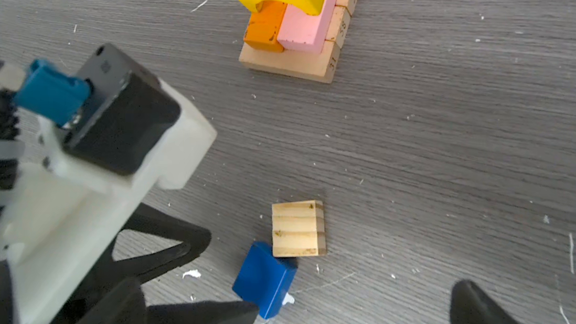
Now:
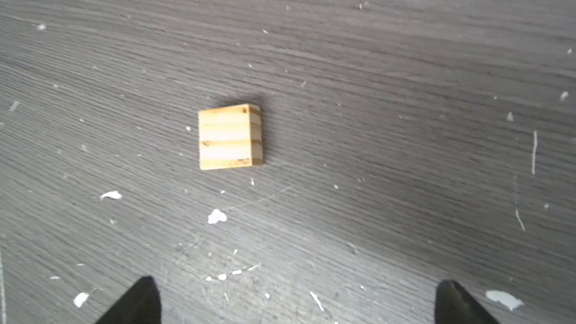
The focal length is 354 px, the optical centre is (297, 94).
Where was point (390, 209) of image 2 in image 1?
[443, 300]
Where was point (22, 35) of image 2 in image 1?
hidden
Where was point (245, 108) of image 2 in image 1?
[311, 204]
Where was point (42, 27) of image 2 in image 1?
hidden
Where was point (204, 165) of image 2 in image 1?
[276, 252]
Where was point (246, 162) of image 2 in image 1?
[313, 252]
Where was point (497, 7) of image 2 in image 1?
[525, 123]
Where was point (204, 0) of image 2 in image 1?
[276, 108]
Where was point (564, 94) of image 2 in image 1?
out of view
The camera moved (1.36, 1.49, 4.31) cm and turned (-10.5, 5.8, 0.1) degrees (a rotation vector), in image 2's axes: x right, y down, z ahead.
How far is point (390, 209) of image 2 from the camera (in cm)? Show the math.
In image 1: (443, 300)
Lens distortion: small, but non-square pixels can throw off triangulation
Estimated depth ≈ 16.1 cm
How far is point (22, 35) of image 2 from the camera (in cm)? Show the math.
In image 1: hidden, so can't triangulate
Estimated depth ≈ 26.5 cm
